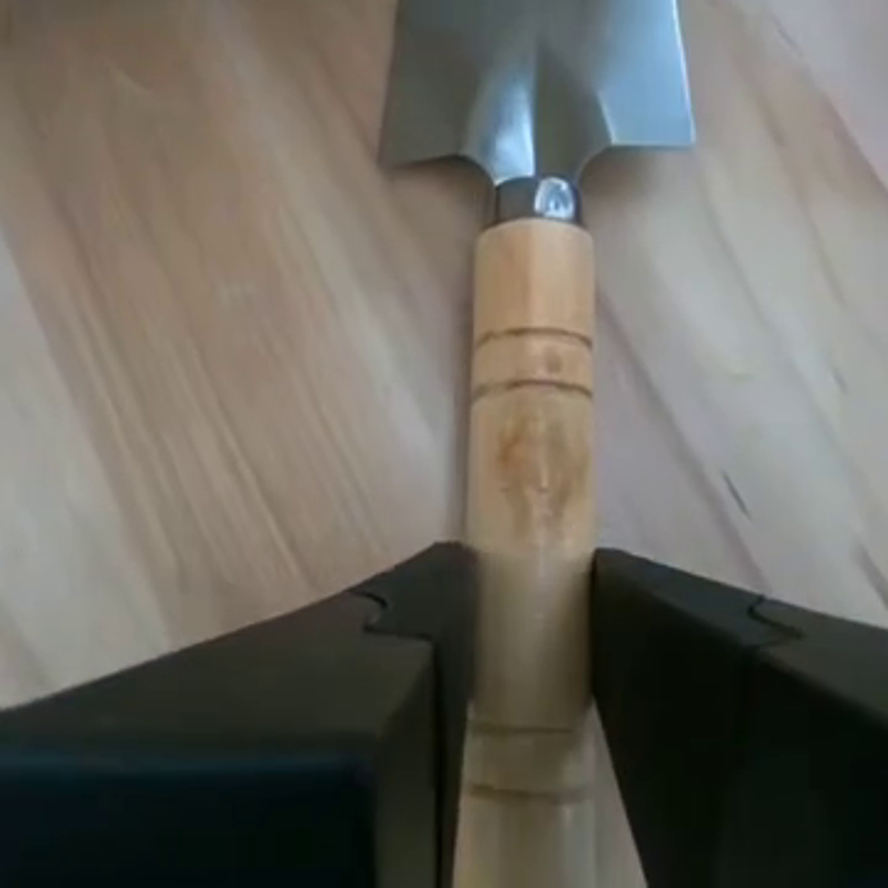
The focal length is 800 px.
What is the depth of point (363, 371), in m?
0.100
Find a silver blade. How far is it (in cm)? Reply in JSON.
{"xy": [534, 82], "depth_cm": 10.6}
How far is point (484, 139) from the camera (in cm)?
10.5
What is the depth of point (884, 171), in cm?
11.3
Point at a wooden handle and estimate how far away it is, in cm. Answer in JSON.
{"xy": [529, 825], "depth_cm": 8.8}
